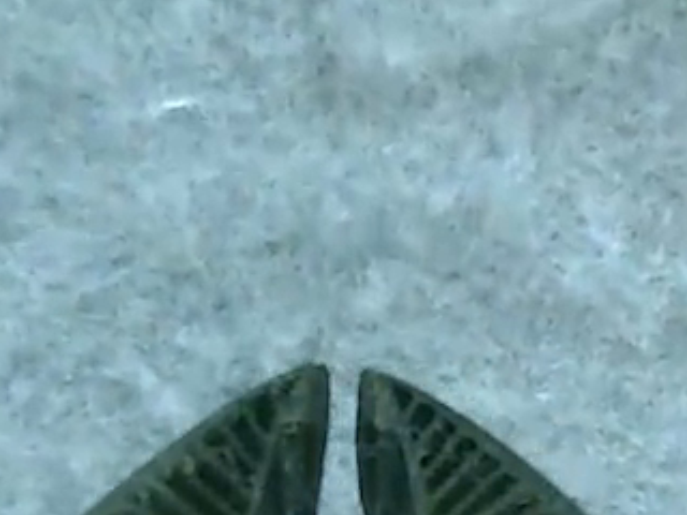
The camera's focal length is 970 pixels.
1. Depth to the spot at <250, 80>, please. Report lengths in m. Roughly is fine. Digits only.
0.14
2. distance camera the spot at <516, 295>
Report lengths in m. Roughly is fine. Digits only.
0.14
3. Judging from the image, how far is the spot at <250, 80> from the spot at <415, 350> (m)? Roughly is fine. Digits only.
0.05
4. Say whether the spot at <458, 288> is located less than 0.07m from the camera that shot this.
no
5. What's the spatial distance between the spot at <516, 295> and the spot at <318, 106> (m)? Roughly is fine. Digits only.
0.04
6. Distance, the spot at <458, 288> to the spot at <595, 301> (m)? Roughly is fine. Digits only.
0.02
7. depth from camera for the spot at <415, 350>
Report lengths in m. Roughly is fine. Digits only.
0.14
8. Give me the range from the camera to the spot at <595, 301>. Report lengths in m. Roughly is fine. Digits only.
0.14
